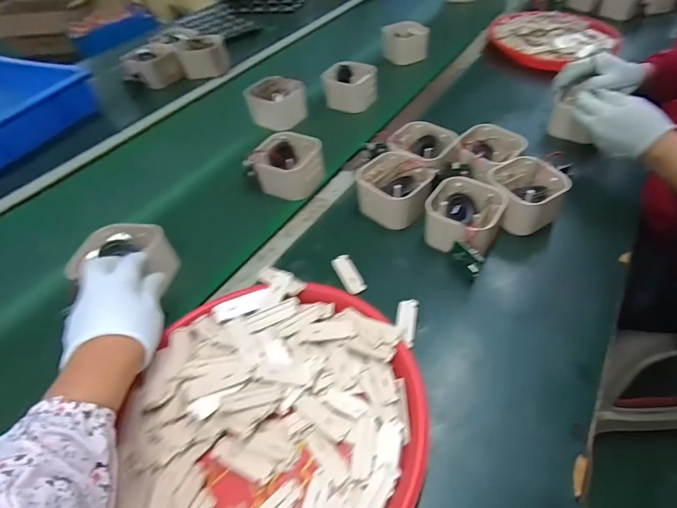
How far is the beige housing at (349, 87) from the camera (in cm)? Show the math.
Edges: (322, 86), (377, 86)
Actual span ≈ 10.9 cm
Span in the image = 377 - 322 = 55 px
Focal length ≈ 390 px
Depth = focal length × actual span / span in the image = 390 × 10.9 / 55 = 77.3 cm
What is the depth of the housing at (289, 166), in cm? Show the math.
Edges: (244, 166), (325, 166)
Actual span ≈ 12.7 cm
Span in the image = 325 - 244 = 81 px
Depth = focal length × actual span / span in the image = 390 × 12.7 / 81 = 61.1 cm
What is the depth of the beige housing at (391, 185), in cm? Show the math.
Edges: (355, 176), (436, 176)
Actual span ≈ 11.6 cm
Span in the image = 436 - 355 = 81 px
Depth = focal length × actual span / span in the image = 390 × 11.6 / 81 = 55.9 cm
